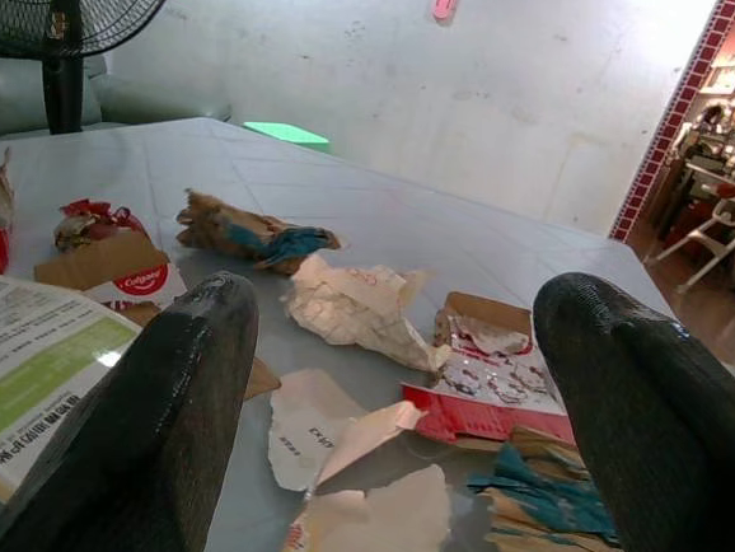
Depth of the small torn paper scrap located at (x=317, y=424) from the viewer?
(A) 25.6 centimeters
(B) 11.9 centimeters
A
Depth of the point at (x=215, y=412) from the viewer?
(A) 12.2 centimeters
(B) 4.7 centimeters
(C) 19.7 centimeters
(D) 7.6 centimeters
D
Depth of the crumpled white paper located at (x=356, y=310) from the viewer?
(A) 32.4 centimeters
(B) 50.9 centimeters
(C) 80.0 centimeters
A
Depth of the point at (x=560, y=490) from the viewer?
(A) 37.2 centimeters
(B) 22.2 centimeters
B
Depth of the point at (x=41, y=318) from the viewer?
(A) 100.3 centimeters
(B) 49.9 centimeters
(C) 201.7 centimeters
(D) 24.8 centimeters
D
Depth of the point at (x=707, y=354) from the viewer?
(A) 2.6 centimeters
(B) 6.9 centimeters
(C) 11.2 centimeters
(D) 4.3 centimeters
B
